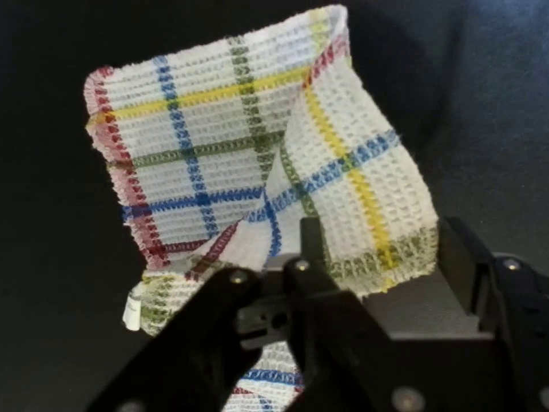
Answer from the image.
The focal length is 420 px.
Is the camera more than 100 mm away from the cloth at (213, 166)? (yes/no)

Yes.

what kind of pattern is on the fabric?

it has a checked pattern of blue, yellow, green and red stripes on white.

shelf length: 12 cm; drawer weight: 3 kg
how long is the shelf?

the shelf is 12 cm long.

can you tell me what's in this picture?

a crumpled white checked cloth lies on a dark surface, with a black robot gripper in front of it.

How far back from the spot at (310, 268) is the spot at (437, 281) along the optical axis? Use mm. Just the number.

108

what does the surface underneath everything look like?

it's a plain, dark, nearly black surface.

